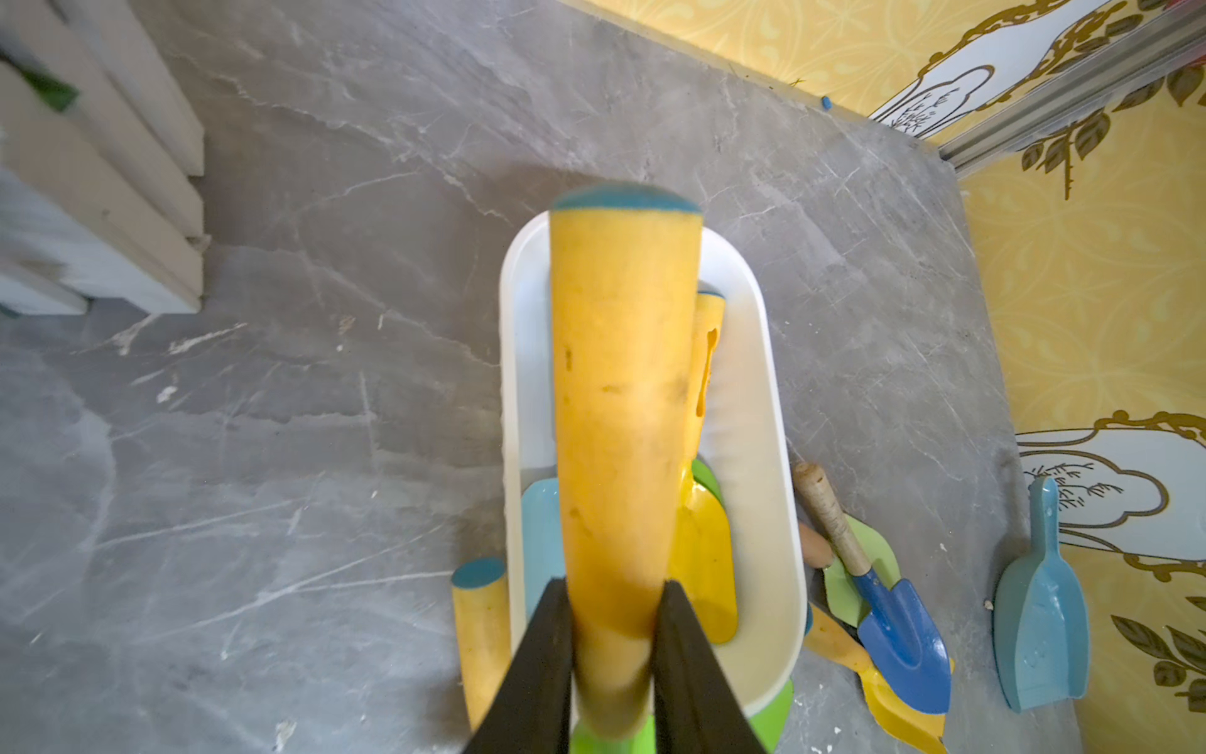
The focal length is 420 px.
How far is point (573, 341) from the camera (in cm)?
7.4
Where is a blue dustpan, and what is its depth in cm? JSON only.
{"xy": [1040, 614], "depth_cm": 41.2}
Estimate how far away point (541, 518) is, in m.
0.24
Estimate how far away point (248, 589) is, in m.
0.19
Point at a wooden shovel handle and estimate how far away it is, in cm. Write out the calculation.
Location: (810, 477)
Opposite edges: (801, 463), (859, 576)
Apparent span = sqrt((859 - 801)**2 + (576 - 463)**2) = 127 px
Actual span ~ 9.5 cm
Depth = focal length * actual span / apparent span = 420 * 9.5 / 127 = 31.4 cm
